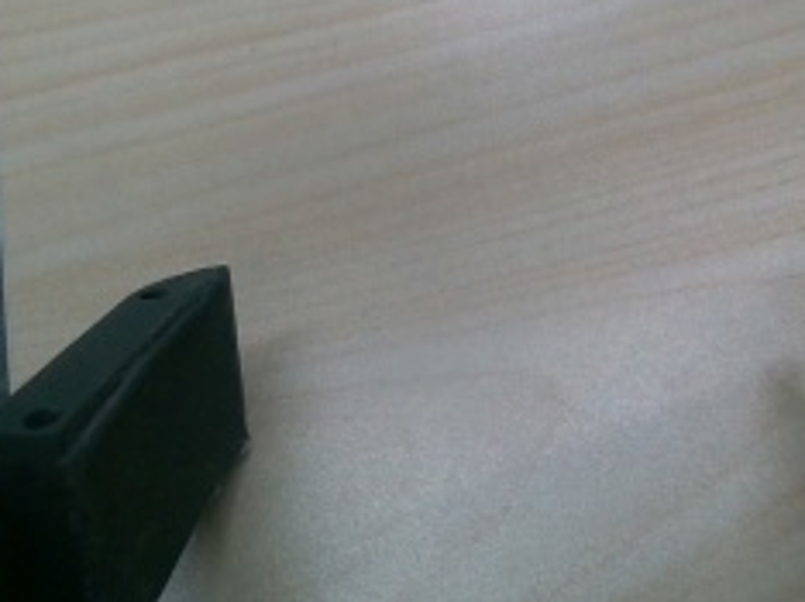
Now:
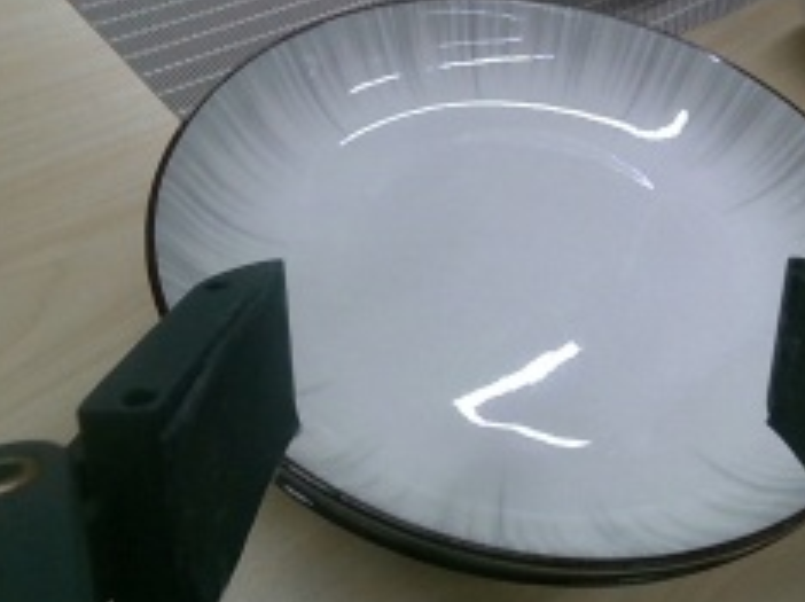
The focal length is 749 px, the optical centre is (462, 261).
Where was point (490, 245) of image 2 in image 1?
out of view
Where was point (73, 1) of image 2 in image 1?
out of view
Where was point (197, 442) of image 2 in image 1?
on the gripper
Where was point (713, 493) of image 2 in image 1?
out of view
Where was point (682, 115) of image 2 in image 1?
out of view
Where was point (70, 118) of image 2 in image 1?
out of view
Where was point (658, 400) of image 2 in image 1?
out of view
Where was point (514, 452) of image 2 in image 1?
out of view
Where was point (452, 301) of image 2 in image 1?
out of view
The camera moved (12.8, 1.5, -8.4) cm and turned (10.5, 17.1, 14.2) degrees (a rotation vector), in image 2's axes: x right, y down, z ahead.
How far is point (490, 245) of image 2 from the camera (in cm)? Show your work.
Same point in image 1: out of view, so can't triangulate
Depth: about 21.3 cm
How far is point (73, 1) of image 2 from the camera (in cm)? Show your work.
Same point in image 1: out of view, so can't triangulate
Depth: about 28.6 cm
